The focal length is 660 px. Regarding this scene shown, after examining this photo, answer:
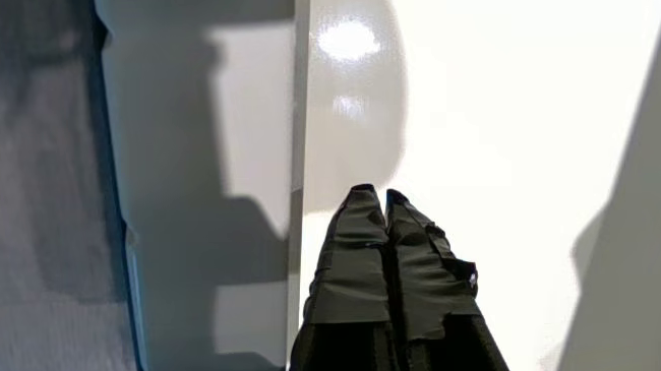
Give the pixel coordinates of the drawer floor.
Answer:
[508,87]

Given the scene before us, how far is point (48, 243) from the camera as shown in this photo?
501 millimetres

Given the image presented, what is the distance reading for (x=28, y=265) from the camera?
50.6 cm

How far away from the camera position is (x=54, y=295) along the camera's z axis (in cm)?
52.1

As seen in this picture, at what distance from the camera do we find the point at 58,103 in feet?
1.505

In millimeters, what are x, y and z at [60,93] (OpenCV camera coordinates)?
(-186, -63, 455)

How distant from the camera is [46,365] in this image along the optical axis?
54.9 cm

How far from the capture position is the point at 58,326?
21.07 inches

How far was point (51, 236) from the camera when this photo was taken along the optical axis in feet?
1.637

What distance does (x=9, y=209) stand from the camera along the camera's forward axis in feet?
1.586
